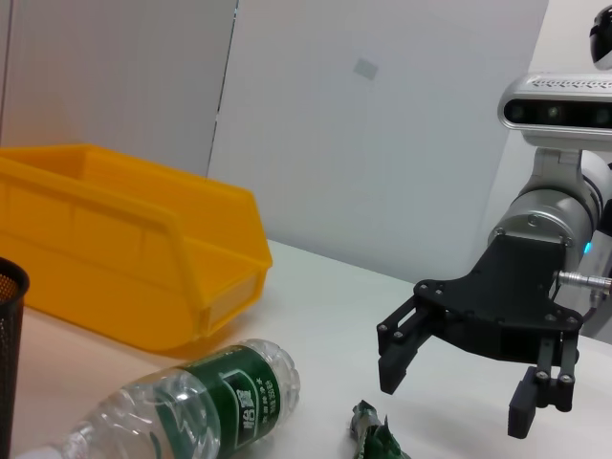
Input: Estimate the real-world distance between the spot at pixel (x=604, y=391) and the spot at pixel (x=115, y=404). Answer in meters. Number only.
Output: 0.492
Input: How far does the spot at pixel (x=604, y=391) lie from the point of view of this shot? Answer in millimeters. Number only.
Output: 581
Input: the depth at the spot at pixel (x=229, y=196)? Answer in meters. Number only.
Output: 0.533
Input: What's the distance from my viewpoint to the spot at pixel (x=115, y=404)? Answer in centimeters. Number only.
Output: 29.7
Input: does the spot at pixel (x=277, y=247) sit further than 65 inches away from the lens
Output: no
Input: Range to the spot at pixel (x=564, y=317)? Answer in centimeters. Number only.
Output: 33.7
